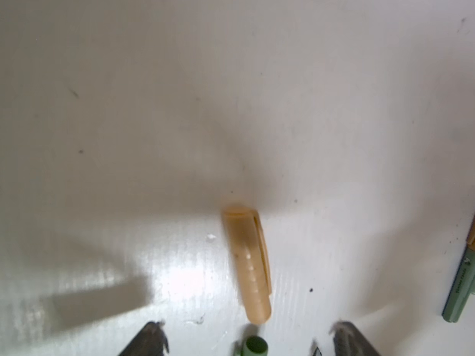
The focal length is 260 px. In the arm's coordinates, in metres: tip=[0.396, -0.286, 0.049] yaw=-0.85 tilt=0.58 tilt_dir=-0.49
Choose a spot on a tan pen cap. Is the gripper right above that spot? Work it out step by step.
Tan pen cap: at (242, 224)
Spot straight below the gripper: (212, 290)
Offset right in the image ≈ 0.010 m
Offset up in the image ≈ 0.033 m
Image right, in the arm's axes = (cos(yaw), sin(yaw)) = (cos(-0.85), sin(-0.85)) = (0.660, -0.751)
Image up, in the arm's axes = (-sin(yaw), cos(yaw)) = (0.751, 0.660)
Move = offset right · image right + offset up · image up = 0.010 · (0.660, -0.751) + 0.033 · (0.751, 0.660) = (0.031, 0.014) m
Goal = tip + move = (0.396, -0.286) + (0.031, 0.014) = (0.427, -0.272) m
Length of the move = √(0.031² + 0.014²) = 0.034 m
Lined up (within 0.02 m)? 0.034 ≥ 0.02, so no
